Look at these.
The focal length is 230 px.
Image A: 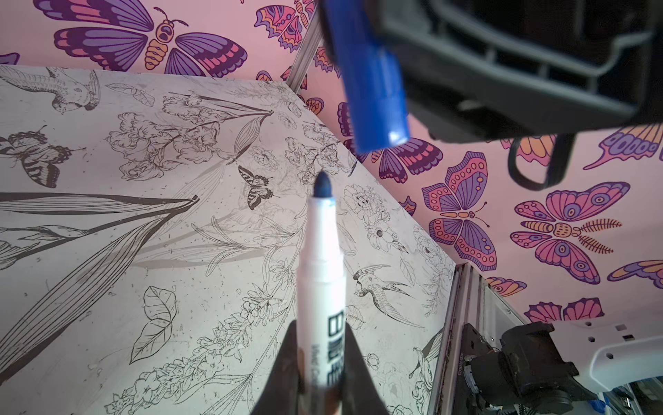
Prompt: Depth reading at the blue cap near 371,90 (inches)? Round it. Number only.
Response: 2

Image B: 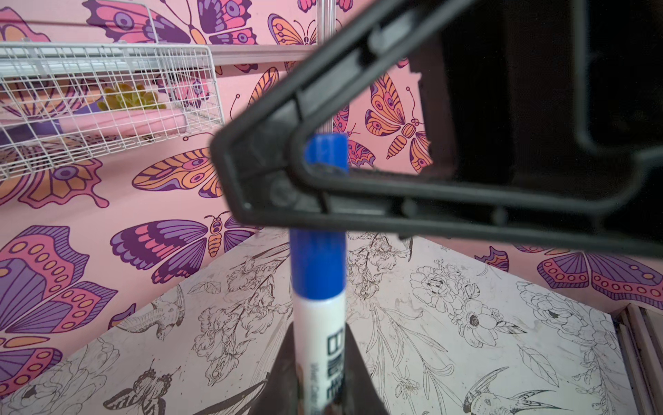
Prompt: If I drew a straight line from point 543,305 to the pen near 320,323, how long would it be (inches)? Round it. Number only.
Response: 24

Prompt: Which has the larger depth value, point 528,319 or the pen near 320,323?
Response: point 528,319

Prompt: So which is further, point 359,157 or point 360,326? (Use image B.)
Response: point 359,157

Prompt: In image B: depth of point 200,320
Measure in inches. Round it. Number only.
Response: 17

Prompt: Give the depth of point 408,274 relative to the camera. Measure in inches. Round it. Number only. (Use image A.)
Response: 19

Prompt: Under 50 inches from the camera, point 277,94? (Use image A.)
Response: Yes.

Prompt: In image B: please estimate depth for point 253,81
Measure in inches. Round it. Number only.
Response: 20

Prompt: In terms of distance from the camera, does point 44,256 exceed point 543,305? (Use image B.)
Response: No.

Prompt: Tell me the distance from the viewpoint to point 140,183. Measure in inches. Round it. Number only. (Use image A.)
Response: 12

